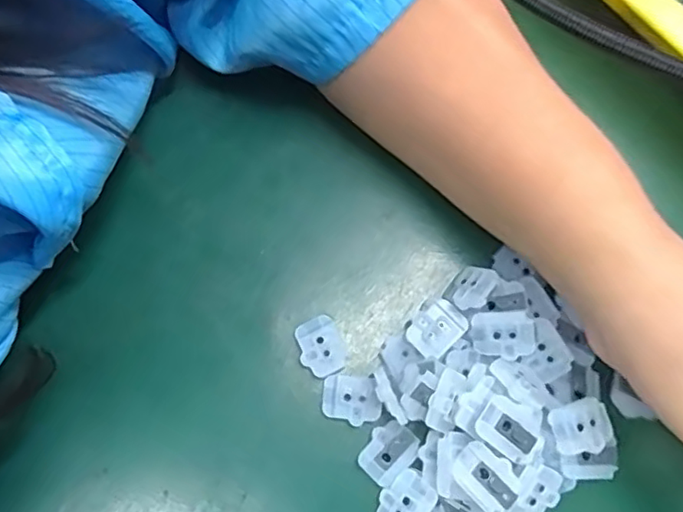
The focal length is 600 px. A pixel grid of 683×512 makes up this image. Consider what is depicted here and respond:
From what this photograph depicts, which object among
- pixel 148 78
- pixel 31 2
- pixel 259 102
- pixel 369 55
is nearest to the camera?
pixel 31 2

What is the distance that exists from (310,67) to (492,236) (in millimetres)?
95

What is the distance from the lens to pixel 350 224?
241mm

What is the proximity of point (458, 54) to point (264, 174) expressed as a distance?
8.9 centimetres

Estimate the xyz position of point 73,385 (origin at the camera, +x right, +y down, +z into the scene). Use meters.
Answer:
(-0.099, 0.048, 0.219)

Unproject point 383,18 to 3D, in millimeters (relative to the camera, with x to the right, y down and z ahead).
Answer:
(14, -80, 204)

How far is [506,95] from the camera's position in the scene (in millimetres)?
202

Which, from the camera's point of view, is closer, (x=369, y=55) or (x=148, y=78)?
(x=369, y=55)

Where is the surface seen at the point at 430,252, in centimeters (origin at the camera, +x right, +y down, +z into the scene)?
(3.4, -0.1, 23.7)

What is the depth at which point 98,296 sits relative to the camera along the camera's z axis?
23.1cm

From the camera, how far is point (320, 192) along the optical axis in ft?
0.804

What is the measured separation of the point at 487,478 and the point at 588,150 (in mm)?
112

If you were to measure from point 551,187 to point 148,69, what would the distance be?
15.2 cm

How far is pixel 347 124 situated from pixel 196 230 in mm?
75

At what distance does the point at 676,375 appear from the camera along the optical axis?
0.179 meters

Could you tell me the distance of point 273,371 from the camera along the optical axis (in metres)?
0.228

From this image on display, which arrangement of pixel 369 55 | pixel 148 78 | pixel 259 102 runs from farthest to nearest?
pixel 259 102 → pixel 148 78 → pixel 369 55

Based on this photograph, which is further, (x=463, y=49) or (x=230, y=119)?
(x=230, y=119)

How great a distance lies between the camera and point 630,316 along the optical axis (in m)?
0.187

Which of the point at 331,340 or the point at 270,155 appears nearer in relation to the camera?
the point at 331,340

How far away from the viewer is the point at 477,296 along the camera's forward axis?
0.221 m

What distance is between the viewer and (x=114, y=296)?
0.231 meters

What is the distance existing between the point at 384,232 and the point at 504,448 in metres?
0.090
